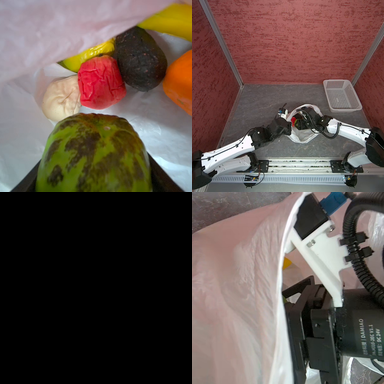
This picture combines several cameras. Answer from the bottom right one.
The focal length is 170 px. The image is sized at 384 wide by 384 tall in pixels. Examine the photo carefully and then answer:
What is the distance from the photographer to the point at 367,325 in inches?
5.61

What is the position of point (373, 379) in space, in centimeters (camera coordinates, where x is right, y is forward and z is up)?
(18.8, 45.4, -19.6)

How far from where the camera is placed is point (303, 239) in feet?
0.436

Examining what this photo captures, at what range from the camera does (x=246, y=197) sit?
42.5 cm

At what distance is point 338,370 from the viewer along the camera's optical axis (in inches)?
5.51

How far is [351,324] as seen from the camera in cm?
14.6

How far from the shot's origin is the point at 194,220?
12.67 inches

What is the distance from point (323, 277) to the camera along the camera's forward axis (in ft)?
0.448

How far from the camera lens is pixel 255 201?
43.7 cm

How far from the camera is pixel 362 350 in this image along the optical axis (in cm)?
14.6
